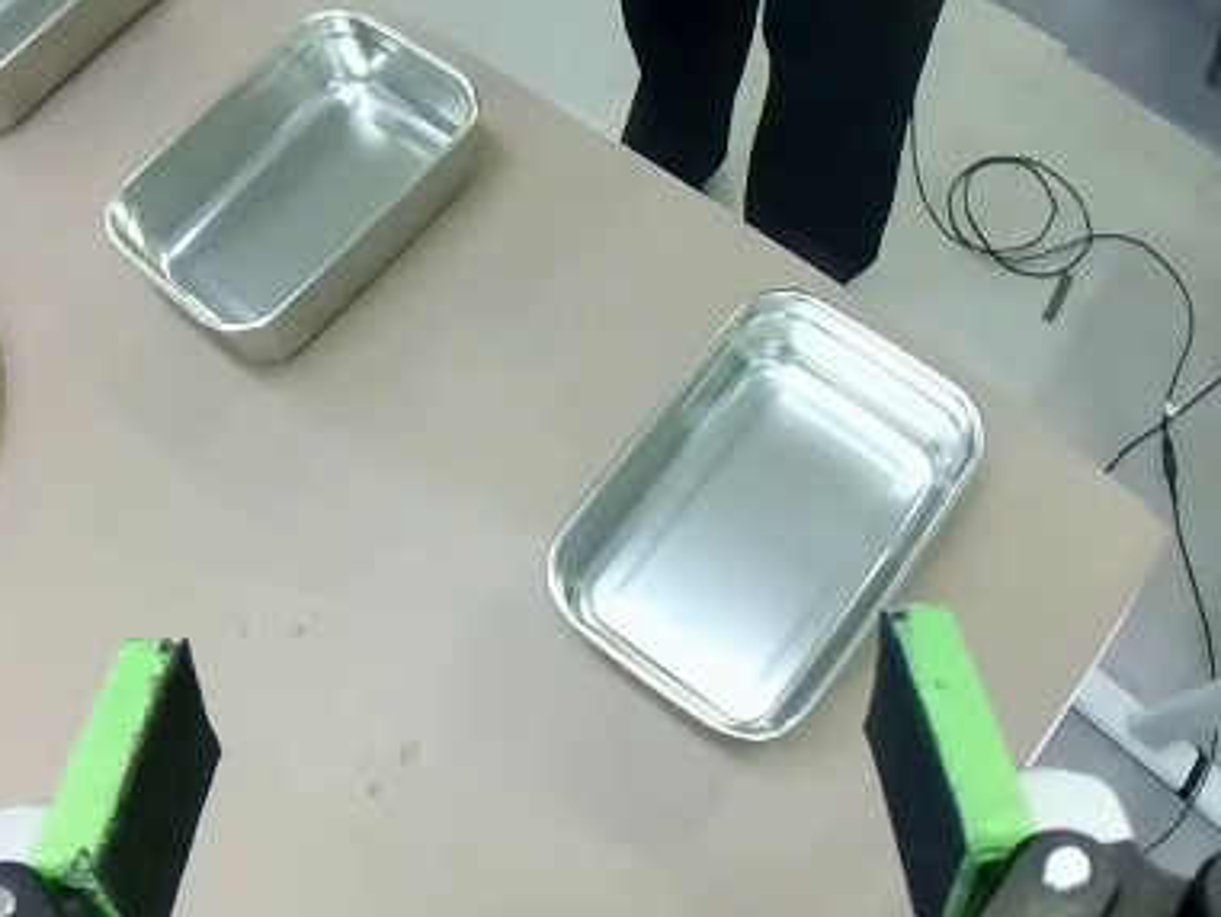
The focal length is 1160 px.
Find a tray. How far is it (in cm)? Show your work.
Location: (748, 540)
Opposite edges: (644, 678), (888, 344)
Size in the image = √((888 - 644)² + (678 - 344)²) = 414 px
Physical size ≈ 18.5 cm
Distance from the camera = focal length × physical size / size in the image = 1160 × 18.5 / 414 = 51.8 cm
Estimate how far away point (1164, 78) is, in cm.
168.1
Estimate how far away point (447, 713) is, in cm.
50.6
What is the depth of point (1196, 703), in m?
1.046
